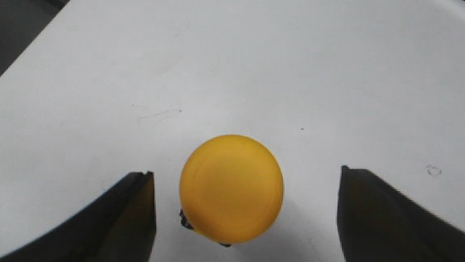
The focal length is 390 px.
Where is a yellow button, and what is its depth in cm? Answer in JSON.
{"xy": [231, 187], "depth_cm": 14.3}
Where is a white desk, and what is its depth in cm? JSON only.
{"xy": [254, 42], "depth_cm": 24.2}
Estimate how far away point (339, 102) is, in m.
0.238
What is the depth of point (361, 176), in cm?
11.1
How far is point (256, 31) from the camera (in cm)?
24.4
